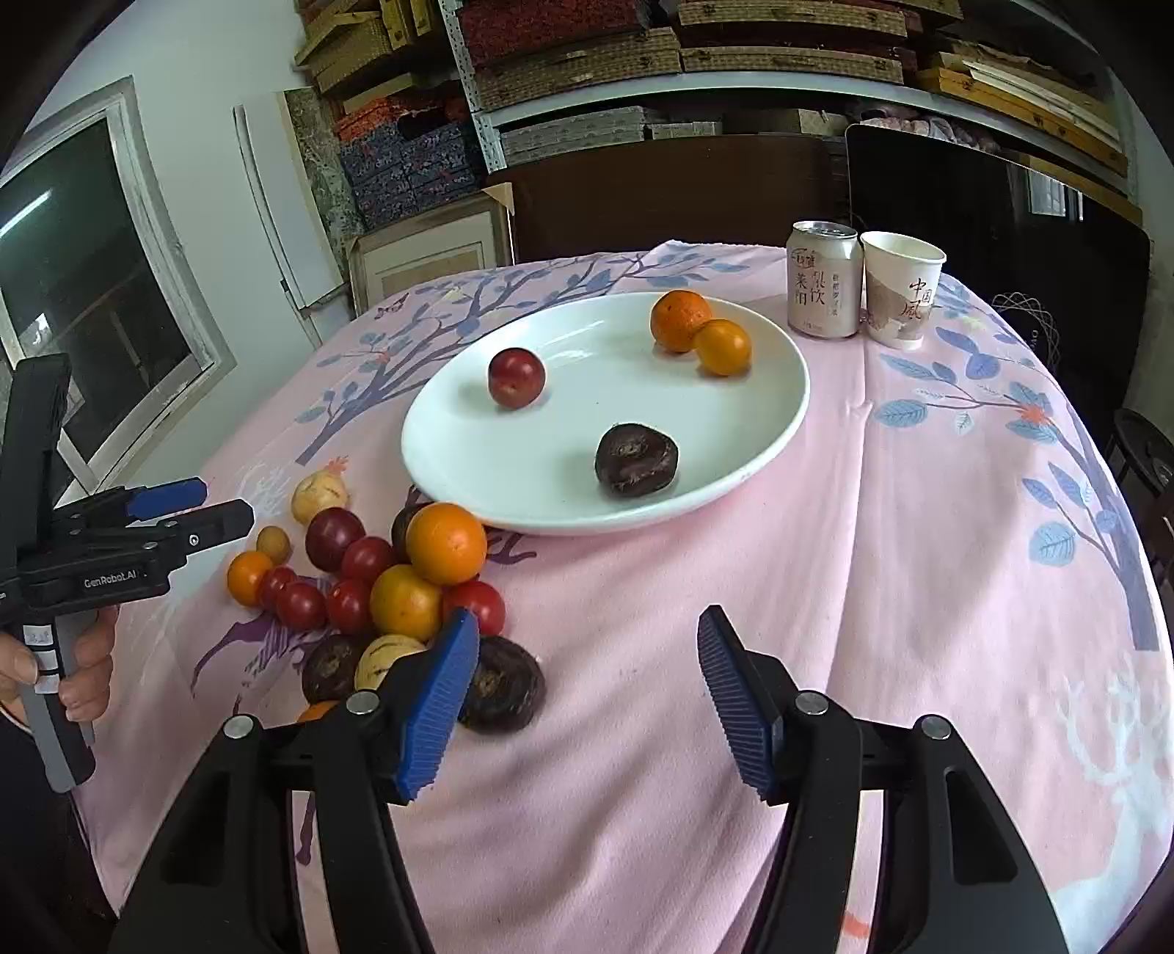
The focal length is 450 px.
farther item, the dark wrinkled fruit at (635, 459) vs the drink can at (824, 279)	drink can
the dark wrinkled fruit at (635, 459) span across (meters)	0.041
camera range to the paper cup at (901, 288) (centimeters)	24.7
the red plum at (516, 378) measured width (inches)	1.5
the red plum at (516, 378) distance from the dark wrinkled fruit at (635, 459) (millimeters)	117
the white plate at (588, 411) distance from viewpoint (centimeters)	29.2
